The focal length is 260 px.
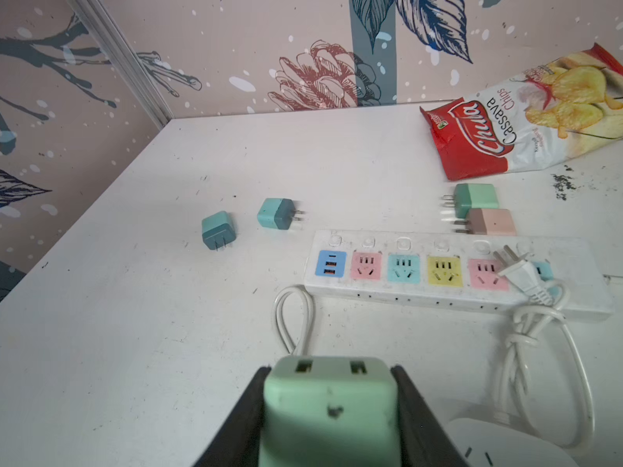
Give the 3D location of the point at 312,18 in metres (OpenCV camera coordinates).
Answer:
(0.004, -0.393, 0.505)

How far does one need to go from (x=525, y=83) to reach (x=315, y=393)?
51.0 centimetres

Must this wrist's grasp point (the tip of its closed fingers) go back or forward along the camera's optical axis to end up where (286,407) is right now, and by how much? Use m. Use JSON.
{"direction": "back", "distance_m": 0.020}

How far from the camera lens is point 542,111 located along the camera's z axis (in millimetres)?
341

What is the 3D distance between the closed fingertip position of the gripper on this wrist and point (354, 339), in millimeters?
205

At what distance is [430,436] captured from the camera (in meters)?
0.062

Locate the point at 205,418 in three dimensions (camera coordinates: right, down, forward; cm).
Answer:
(-10.7, 17.8, 28.0)

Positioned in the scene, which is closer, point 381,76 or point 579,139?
point 579,139

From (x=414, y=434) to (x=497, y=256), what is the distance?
0.245 meters

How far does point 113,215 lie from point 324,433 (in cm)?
60.0

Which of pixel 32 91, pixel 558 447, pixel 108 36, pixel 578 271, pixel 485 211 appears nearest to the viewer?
pixel 558 447

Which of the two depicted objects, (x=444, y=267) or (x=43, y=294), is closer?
(x=444, y=267)

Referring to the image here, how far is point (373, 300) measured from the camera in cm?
29.6

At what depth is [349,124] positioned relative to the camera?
20.78 inches

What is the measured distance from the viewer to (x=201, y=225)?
0.456 meters

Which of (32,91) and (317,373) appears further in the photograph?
(32,91)

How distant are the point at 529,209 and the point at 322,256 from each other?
0.905 feet

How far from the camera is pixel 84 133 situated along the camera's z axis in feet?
2.033

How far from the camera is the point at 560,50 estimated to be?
16.73 inches

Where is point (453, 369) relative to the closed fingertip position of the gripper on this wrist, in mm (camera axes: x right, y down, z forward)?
(133, 75, 152)

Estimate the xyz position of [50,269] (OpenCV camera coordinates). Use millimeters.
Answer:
(-441, 56, 480)

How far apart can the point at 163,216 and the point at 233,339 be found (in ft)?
0.929

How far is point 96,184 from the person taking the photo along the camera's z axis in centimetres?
64.6

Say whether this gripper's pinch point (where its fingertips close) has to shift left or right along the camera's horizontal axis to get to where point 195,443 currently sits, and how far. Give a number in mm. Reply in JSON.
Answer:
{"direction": "left", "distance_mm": 119}

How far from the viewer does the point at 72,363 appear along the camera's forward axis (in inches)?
14.16

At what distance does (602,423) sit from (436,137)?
0.369 m

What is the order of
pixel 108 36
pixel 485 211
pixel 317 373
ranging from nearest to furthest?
pixel 317 373 < pixel 485 211 < pixel 108 36
